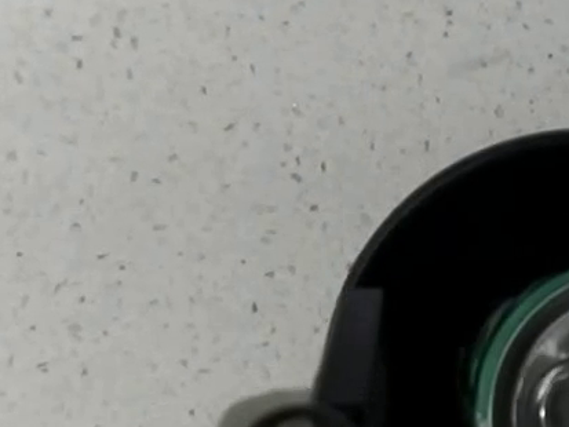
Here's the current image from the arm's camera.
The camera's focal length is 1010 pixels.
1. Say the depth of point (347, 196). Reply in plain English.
Estimated at 29.0 cm.
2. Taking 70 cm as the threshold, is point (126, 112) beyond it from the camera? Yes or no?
no
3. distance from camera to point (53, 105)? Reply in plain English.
Point (53, 105) sits about 30.0 cm away.
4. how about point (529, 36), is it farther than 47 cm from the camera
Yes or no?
no
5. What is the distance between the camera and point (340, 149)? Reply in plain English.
Estimated at 28.8 cm.
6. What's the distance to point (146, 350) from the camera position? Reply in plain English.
Point (146, 350) sits about 30.3 cm away.
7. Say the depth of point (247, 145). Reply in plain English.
Close to 29.3 cm.
